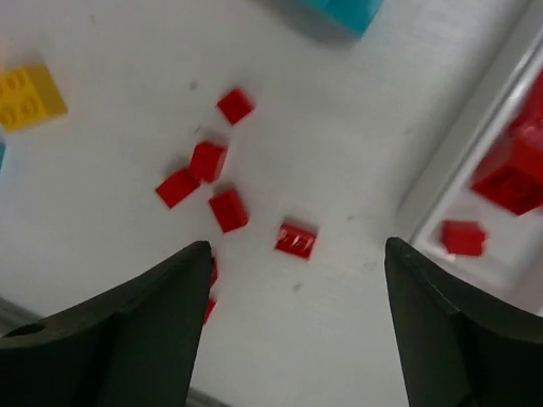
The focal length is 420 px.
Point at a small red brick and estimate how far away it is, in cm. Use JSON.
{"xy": [236, 106], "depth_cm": 23.9}
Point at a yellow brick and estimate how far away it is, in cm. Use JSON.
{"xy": [26, 97], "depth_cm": 24.1}
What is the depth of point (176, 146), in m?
0.260
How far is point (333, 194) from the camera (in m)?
0.259
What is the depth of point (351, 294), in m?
0.277
